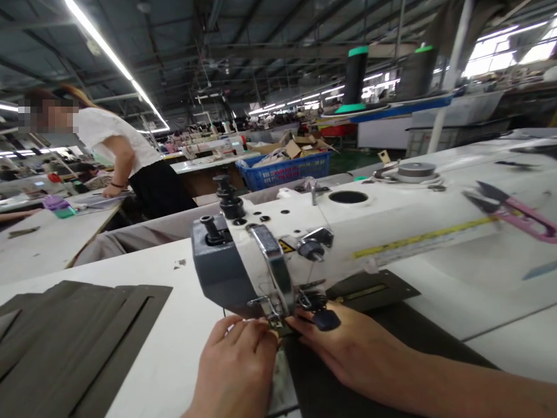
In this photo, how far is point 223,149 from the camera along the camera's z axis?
1762mm

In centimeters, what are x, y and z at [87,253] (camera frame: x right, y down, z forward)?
(-65.5, 20.7, 60.8)

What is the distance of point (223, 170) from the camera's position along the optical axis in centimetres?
190.3

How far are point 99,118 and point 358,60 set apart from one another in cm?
103.2

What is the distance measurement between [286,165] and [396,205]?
1.288 m

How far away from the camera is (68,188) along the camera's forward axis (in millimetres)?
1469

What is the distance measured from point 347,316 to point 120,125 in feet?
4.112

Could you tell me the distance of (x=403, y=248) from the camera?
18.5cm

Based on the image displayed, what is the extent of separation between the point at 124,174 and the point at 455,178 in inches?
49.23

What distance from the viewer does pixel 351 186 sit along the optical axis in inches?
8.06

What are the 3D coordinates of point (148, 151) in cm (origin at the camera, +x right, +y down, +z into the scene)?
(-66.5, -39.5, 93.5)

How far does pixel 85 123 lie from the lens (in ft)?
2.547

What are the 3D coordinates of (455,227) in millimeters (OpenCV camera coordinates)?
(144, 20, 192)

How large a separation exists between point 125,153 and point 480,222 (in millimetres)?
1216

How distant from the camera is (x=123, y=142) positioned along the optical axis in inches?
33.63

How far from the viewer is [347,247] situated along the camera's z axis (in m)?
0.165

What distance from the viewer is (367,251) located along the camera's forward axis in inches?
6.78
